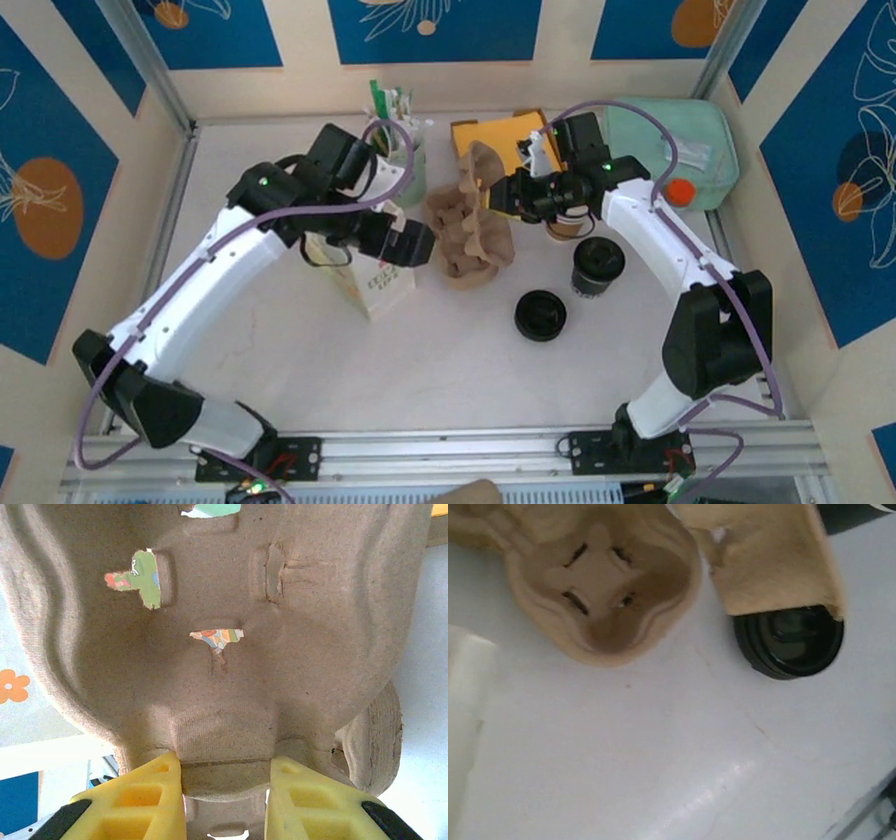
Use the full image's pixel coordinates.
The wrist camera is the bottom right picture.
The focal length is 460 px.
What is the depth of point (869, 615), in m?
0.450
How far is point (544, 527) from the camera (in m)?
0.266
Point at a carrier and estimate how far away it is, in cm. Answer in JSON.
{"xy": [764, 526], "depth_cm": 16.8}
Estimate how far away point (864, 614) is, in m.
0.447
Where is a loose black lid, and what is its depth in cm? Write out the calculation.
Location: (787, 638)
Endpoints: (741, 650), (842, 637)
Size in pixels = √((842 − 741)² + (650 − 637)²) = 102 px
Physical size ≈ 8.6 cm
Depth = focal length × physical size / size in pixels = 460 × 8.6 / 102 = 38.8 cm
